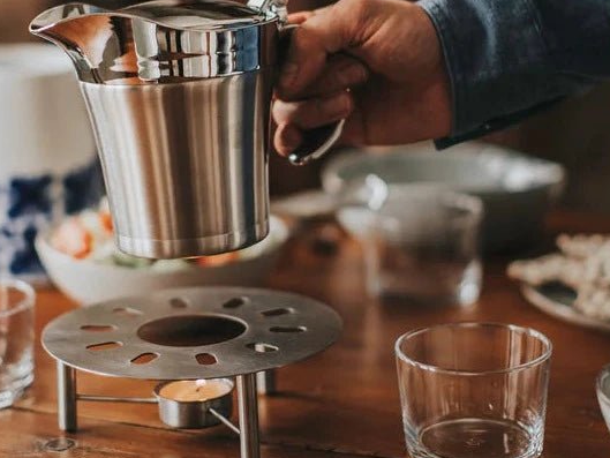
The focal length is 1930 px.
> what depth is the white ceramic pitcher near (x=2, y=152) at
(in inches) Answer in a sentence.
The camera sees the white ceramic pitcher near (x=2, y=152) at a depth of 53.1 inches.
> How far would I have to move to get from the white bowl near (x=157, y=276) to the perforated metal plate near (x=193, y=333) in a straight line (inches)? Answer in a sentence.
The distance from the white bowl near (x=157, y=276) to the perforated metal plate near (x=193, y=333) is 4.8 inches.
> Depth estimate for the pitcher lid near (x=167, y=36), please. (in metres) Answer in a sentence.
The distance from the camera to the pitcher lid near (x=167, y=36) is 0.986 metres.
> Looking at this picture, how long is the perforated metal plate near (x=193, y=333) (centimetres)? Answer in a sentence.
The span of the perforated metal plate near (x=193, y=333) along its longest direction is 16.8 centimetres.
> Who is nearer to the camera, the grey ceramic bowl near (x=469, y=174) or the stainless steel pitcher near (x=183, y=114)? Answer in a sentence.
Of the grey ceramic bowl near (x=469, y=174) and the stainless steel pitcher near (x=183, y=114), the shallower in depth is the stainless steel pitcher.
